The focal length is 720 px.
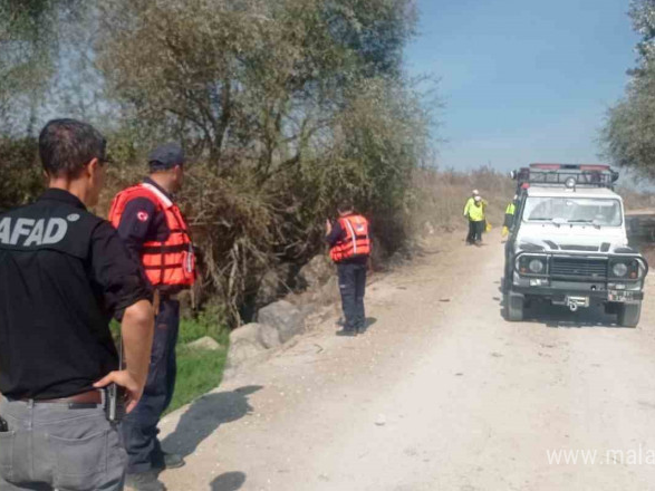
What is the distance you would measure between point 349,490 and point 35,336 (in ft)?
9.27

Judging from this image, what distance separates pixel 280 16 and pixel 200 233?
15.5ft

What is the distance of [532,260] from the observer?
32.2ft

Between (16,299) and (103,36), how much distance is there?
42.8 feet

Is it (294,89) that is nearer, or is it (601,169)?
(601,169)

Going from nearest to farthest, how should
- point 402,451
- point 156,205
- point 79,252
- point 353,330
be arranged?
point 79,252
point 156,205
point 402,451
point 353,330

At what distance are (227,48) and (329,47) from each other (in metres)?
2.58

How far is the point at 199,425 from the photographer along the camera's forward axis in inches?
236

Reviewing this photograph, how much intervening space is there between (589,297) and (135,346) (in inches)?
322

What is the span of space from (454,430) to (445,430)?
7 centimetres

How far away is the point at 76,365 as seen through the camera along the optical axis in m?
2.61

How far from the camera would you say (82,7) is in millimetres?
16479

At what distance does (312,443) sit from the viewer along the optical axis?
5.67m

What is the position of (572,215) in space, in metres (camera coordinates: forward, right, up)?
(11.02, 3.79, 0.46)

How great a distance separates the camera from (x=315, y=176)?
1550cm

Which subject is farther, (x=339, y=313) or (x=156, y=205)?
(x=339, y=313)

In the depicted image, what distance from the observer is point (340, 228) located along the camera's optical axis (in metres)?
9.04

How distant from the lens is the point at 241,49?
45.9 feet

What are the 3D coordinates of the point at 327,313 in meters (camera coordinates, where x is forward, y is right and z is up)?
(12.32, 0.00, -1.15)

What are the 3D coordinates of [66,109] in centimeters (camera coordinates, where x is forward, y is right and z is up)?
(1449, -516, 269)

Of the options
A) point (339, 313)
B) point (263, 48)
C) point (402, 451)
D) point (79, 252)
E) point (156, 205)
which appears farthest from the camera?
point (263, 48)

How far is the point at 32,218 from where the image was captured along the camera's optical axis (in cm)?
264

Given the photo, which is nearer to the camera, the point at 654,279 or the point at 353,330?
the point at 353,330
